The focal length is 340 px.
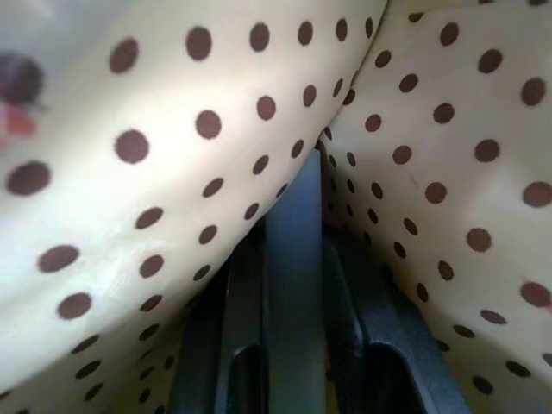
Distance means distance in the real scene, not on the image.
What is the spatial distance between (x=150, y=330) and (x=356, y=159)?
0.191 ft

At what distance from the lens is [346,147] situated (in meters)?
0.082

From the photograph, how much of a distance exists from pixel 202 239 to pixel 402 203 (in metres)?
0.043

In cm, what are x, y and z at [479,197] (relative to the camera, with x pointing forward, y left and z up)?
(6.1, -3.7, 0.2)

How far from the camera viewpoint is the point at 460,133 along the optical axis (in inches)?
2.45

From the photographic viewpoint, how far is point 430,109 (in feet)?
0.215

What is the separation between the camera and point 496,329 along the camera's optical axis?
6.7 cm

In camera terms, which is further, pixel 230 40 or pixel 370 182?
pixel 370 182

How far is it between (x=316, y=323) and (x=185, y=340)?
0.038m

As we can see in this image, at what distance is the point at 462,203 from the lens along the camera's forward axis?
6.3 cm

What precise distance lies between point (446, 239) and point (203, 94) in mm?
54

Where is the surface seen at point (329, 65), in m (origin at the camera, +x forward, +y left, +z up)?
(0.067, -0.011, 0.028)

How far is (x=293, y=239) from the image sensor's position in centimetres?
8.4

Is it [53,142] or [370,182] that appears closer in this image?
[53,142]

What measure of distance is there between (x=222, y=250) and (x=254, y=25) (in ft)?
0.139

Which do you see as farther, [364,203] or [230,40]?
[364,203]

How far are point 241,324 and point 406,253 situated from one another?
0.132 feet

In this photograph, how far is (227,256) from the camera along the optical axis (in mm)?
74

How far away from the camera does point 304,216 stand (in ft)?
0.274

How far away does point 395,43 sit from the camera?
0.068 m

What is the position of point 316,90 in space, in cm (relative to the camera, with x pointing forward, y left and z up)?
(6.8, -0.9, 2.3)
